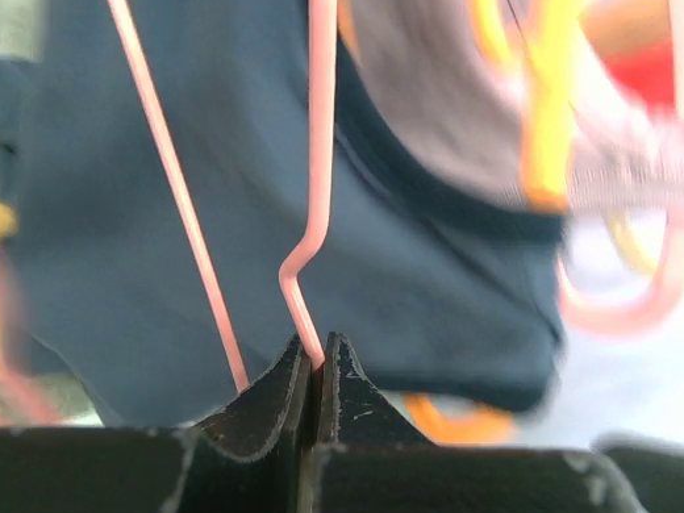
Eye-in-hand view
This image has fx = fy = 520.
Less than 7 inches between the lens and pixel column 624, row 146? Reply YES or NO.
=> NO
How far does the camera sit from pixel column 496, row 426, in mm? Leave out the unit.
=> 188
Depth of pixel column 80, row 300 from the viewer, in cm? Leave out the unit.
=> 31.3
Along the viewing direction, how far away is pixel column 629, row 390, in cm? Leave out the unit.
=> 57.6
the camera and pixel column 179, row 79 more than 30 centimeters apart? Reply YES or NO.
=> NO
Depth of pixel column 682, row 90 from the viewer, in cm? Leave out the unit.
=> 24.4
